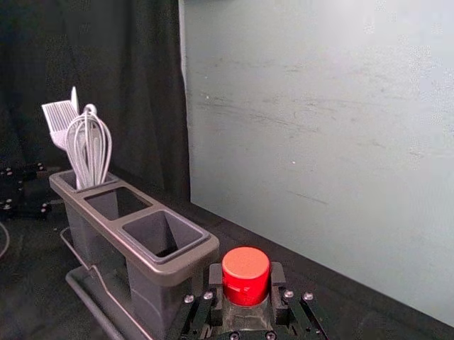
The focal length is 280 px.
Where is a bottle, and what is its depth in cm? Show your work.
Location: (245, 263)
Edge pixels: (223, 289), (268, 288)
Size in pixels = sqrt((268 - 223)^2 + (289 - 288)^2) = 45 px
Physical size: about 2.4 cm
Distance from the camera = focal length * physical size / size in pixels = 280 * 2.4 / 45 = 14.9 cm
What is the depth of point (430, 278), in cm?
62.6
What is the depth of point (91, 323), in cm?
33.1
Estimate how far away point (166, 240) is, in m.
0.274
